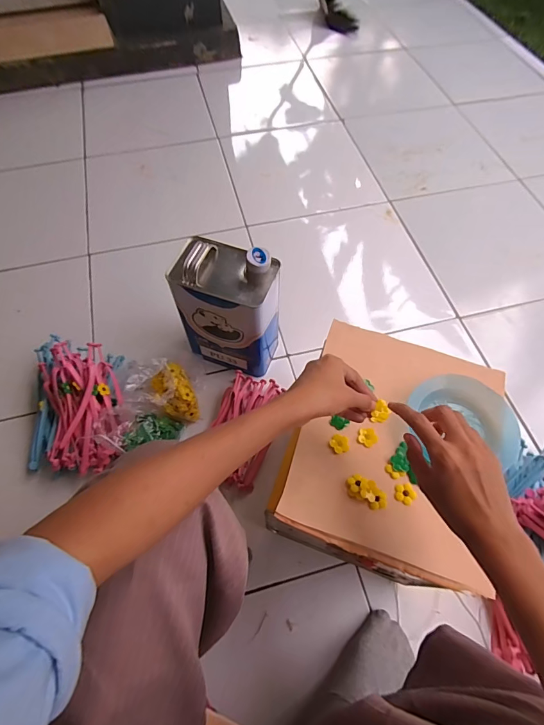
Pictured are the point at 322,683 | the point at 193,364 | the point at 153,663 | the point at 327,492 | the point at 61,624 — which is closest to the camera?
the point at 61,624

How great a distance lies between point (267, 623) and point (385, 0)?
2.23 m

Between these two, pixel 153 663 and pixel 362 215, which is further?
pixel 362 215

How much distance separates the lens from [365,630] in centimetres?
56.1

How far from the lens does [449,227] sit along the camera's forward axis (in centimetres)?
109.9

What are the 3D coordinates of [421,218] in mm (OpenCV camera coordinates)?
(430, -415, 1103)

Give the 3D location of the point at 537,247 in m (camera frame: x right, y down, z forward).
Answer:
(0.716, -0.310, 1.030)

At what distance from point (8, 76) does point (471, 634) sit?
1796 mm

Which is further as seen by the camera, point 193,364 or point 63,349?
point 193,364

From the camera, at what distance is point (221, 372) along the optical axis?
0.77 meters

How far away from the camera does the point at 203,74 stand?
4.158 feet

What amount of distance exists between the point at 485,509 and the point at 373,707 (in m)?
0.18

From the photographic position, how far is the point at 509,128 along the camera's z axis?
1.19m

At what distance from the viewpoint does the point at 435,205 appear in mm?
1076

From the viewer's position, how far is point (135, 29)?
120.6 cm

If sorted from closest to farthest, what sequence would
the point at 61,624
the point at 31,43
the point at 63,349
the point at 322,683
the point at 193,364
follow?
the point at 61,624
the point at 322,683
the point at 63,349
the point at 193,364
the point at 31,43

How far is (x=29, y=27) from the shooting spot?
3.673 feet

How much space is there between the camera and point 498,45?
55.27 inches

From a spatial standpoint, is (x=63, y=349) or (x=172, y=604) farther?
(x=63, y=349)

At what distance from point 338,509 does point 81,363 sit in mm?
496

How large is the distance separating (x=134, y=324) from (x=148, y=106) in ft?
2.68

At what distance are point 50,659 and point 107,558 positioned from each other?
57mm

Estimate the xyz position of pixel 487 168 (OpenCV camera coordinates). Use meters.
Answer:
(0.610, -0.549, 1.081)
